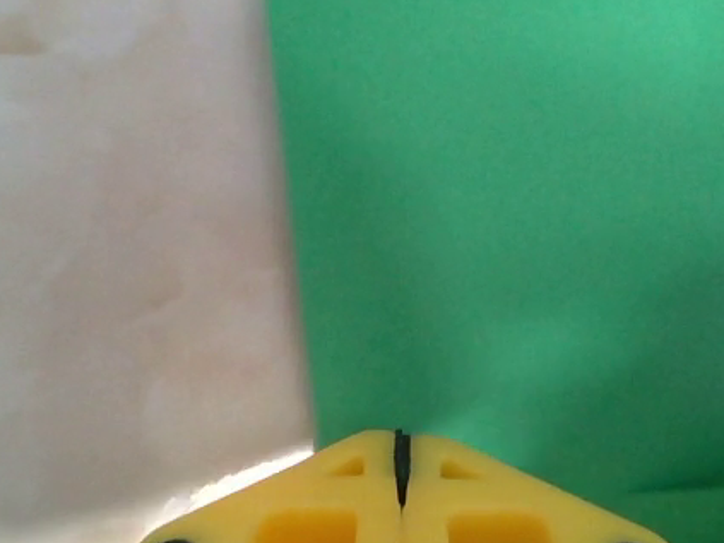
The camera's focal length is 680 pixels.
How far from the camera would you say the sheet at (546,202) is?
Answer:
Approximately 104 millimeters.
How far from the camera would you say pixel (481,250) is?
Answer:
Approximately 103 millimeters.
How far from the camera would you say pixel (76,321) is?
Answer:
Approximately 89 millimeters.
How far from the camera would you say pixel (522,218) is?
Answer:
Approximately 104 millimeters.
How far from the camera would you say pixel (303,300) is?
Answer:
Approximately 97 millimeters.
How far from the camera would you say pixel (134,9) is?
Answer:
Approximately 81 millimeters.
